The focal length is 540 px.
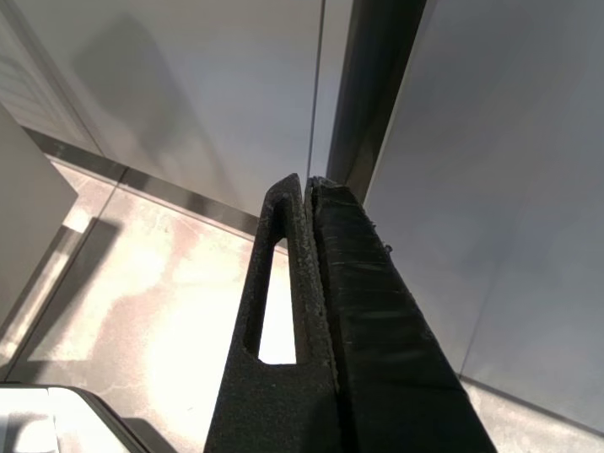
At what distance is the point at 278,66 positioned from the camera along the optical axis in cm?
42.5

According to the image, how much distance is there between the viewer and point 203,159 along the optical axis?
644 mm

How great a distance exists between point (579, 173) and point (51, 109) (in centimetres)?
65.6

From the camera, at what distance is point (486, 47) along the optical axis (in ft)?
0.710

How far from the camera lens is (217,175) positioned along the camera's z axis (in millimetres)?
675

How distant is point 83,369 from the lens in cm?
79.3

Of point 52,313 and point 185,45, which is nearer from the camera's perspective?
point 185,45

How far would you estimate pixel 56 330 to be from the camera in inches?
31.89

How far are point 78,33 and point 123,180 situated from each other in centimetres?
42.2

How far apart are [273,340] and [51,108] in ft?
1.492

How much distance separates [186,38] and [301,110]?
0.374 feet

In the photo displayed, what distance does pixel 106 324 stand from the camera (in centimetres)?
81.6

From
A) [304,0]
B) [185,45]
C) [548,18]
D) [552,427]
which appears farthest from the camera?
[552,427]

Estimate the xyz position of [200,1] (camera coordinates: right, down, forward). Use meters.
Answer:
(-0.075, -0.165, 0.387)

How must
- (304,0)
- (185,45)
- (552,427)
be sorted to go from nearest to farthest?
(304,0), (185,45), (552,427)

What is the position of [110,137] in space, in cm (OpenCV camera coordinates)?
(-25.8, -12.0, 70.5)

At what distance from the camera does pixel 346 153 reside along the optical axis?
511 millimetres

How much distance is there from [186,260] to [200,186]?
163 millimetres

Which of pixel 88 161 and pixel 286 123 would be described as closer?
pixel 286 123

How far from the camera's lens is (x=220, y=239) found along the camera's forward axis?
86.7 centimetres

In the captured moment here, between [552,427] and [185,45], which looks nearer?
[185,45]

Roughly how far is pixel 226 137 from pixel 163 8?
176 mm

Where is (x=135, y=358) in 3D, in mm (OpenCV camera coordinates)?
(-252, 198, 800)
